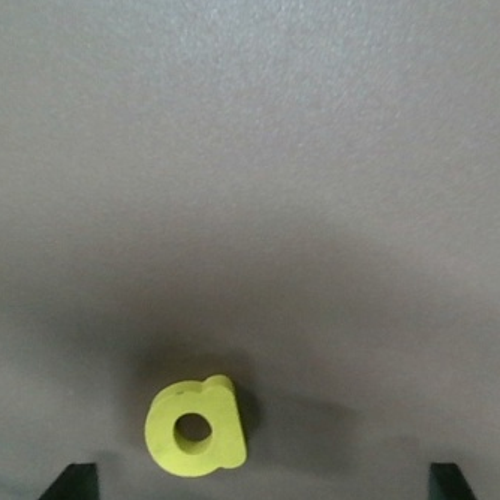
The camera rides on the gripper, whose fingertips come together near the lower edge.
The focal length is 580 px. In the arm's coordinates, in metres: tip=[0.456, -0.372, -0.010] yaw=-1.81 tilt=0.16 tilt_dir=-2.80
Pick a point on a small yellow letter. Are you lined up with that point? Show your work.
Small yellow letter: pixel (181, 457)
Spot straight below the gripper: (264, 477)
Gap right in the picture: about -0.021 m
Gap up in the picture: about 0.013 m
Picture right, in the arm's axes = (cos(yaw), sin(yaw)) = (cos(-1.81), sin(-1.81)) = (-0.237, -0.972)
Picture up, in the arm's axes = (-sin(yaw), cos(yaw)) = (0.972, -0.237)
Move = gap right * picture right + gap up * picture up = -0.021 * (-0.237, -0.972) + 0.013 * (0.972, -0.237) = (0.018, 0.017) m
Goal = tip + move = (0.456, -0.372) + (0.018, 0.017) = (0.474, -0.355) m
Length of the move = sqrt(0.018^2 + 0.017^2) = 0.025 m
Lined up (within 0.02 m)? 0.025 >= 0.02, so no
